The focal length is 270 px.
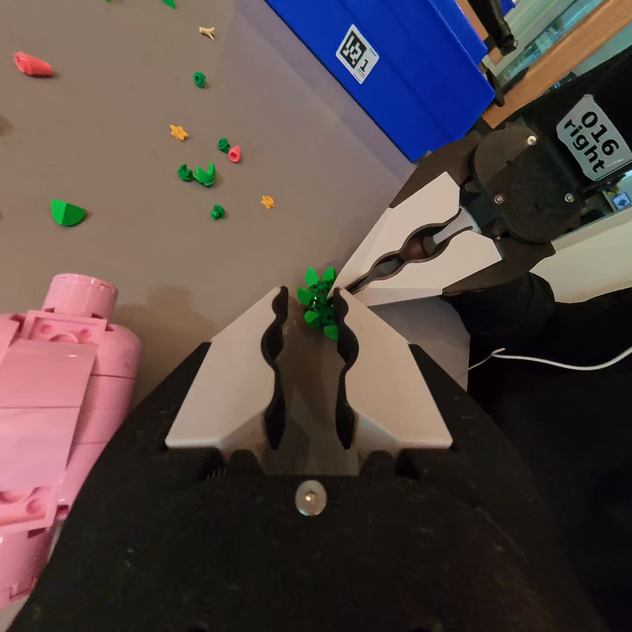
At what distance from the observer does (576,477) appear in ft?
0.579

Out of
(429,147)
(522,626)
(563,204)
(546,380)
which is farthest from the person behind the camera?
(429,147)

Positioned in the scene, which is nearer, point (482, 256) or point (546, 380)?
point (482, 256)

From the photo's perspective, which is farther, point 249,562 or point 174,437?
point 174,437

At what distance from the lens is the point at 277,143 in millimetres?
218

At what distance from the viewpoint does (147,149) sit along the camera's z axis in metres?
0.152

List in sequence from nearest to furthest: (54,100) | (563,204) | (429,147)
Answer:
1. (54,100)
2. (563,204)
3. (429,147)

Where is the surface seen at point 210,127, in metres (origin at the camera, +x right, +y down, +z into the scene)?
(-0.073, -0.130, 0.184)

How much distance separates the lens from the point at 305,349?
6.55 inches

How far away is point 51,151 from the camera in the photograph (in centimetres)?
12.4

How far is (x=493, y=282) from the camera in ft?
0.507

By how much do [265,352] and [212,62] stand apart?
247 millimetres

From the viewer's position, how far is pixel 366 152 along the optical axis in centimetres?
29.9

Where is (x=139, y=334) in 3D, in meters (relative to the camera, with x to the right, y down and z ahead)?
(-0.080, 0.008, 0.120)

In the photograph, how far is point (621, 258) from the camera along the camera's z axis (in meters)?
2.166

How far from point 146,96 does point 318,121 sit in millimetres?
157

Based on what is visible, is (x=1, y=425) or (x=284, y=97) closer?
(x=1, y=425)

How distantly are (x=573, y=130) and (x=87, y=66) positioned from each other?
268 mm

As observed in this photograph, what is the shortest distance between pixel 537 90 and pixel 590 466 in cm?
274.1

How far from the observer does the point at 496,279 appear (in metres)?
0.155

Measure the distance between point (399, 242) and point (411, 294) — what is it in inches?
1.23

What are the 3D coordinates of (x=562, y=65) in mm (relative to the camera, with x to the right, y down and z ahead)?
(1622, -1650, 1756)

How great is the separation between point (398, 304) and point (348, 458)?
0.135 m
